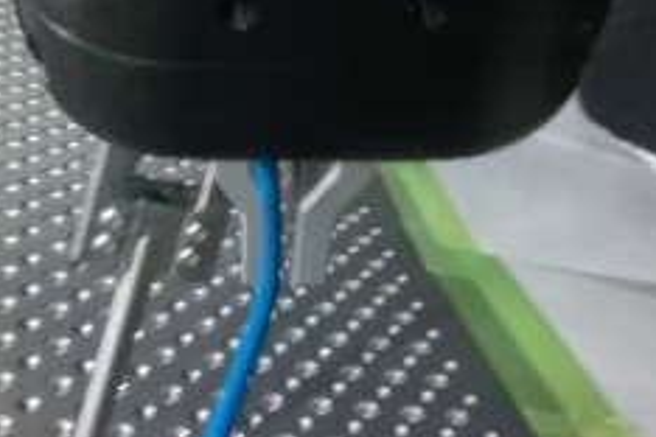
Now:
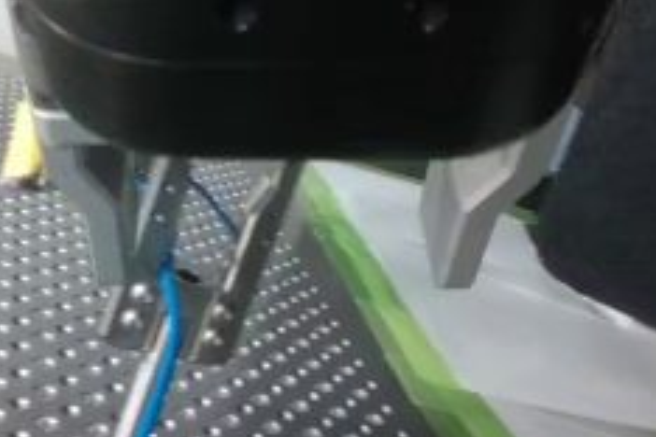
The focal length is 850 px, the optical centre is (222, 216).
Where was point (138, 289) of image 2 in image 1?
[107, 214]
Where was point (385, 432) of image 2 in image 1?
[399, 303]
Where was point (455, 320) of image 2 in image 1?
[482, 179]
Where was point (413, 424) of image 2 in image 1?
[428, 292]
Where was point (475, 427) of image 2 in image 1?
[493, 292]
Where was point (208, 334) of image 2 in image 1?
[186, 253]
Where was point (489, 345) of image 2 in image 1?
[515, 204]
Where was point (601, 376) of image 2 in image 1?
[632, 230]
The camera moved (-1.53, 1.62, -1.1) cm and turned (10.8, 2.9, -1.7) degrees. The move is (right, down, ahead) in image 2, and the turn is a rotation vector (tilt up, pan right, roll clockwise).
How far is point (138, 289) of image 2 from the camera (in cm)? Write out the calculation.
Same point in image 1: (107, 214)
Lens distortion: small
Without the rotation = (107, 214) rotated by (-10.8, -2.9, 1.7) degrees = (58, 373)
Disparity in y = 373 - 289 = 84 px
Pixels from centre = 373 - 216 = 157 px
Depth = (focal length · move down - pixels from centre · move ahead) / disparity = (850 · 1.62 - 157 · (-1.1)) / 84 = (1377 - (-172.7)) / 84 = 1549.7 / 84 = 18.4 cm
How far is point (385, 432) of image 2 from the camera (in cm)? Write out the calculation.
Same point in image 1: (399, 303)
Lens distortion: small
Without the rotation = (399, 303) rotated by (-10.8, -2.9, 1.7) degrees = (355, 473)
Disparity in y = 473 - 432 = 41 px
Pixels from centre = 473 - 216 = 257 px
Depth = (focal length · move down - pixels from centre · move ahead) / disparity = (850 · 1.62 - 257 · (-1.1)) / 41 = (1377 - (-282.7)) / 41 = 1659.7 / 41 = 40.5 cm
